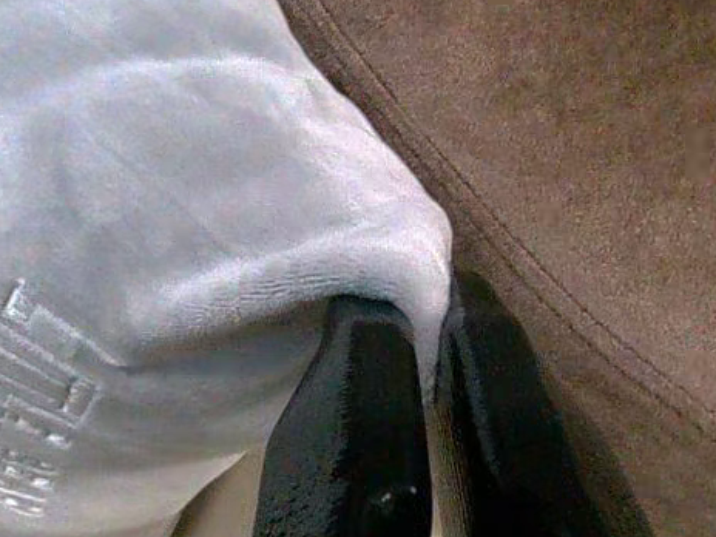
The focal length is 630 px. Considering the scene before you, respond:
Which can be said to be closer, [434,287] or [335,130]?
[434,287]

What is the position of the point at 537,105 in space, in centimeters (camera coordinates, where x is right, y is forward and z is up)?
(5.1, 17.8, 4.6)

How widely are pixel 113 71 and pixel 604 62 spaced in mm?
136

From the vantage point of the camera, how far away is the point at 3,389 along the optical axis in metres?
0.143

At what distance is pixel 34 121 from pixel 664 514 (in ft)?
0.726

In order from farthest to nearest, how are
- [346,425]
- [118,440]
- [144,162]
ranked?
[118,440], [144,162], [346,425]

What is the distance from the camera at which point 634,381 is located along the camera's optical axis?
0.175 m

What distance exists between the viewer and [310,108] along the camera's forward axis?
0.106m

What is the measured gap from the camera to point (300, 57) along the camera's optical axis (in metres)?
0.125

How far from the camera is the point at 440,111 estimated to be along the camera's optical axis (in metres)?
0.177

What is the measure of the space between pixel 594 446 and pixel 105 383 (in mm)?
94

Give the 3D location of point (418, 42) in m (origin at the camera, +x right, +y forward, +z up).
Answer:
(0.017, 0.176, 0.064)

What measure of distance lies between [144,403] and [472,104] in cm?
11.6

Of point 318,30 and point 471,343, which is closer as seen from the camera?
point 471,343

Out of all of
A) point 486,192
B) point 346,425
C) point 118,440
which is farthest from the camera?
point 486,192

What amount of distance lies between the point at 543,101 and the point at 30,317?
0.141 metres

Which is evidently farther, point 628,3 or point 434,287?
point 628,3

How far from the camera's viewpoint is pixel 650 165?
17.8 cm

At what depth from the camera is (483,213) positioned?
175 millimetres

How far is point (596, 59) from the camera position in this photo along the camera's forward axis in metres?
0.179

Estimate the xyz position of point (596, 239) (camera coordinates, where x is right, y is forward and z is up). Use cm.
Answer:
(6.6, 17.6, 0.8)

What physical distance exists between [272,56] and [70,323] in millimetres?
61

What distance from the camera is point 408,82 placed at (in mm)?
174
